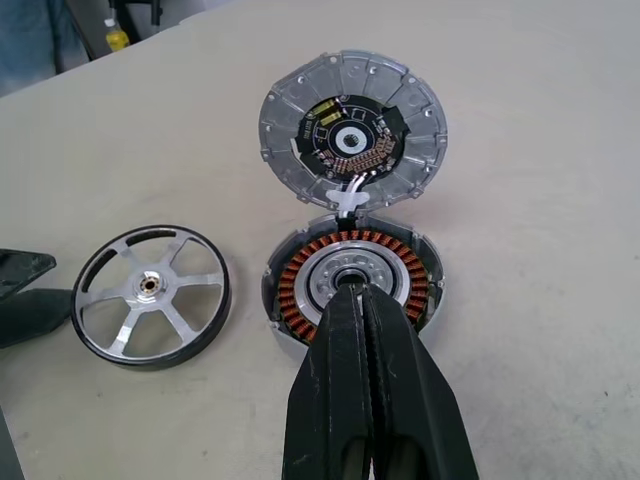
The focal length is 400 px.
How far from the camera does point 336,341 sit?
0.073 metres

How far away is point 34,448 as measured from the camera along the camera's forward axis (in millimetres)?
187

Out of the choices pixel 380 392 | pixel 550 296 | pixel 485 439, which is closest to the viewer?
pixel 380 392

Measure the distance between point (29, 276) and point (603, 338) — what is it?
0.286 metres

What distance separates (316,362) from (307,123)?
5.61 inches

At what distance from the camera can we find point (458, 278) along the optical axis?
0.708 feet

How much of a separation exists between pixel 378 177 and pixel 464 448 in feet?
0.524

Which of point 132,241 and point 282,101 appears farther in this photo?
point 132,241

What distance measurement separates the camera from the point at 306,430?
0.200ft

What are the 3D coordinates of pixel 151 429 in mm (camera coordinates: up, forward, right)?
(-90, 183, -76)

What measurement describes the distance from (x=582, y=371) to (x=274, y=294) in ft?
0.481

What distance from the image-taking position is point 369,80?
168 mm

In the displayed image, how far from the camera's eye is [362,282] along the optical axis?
19.7 centimetres

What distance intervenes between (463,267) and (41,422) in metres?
0.234

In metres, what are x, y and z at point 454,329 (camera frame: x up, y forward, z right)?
(-0.046, 0.196, 0.070)

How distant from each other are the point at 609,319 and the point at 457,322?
0.070 meters

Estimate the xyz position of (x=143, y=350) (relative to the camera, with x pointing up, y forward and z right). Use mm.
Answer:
(-61, 213, -92)

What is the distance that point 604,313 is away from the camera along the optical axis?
0.189 metres

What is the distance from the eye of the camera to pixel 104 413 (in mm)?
193

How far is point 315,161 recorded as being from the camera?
0.205 metres

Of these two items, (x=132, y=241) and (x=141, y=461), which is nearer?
(x=141, y=461)

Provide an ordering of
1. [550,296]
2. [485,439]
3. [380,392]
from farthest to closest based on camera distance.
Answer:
[550,296] > [485,439] > [380,392]
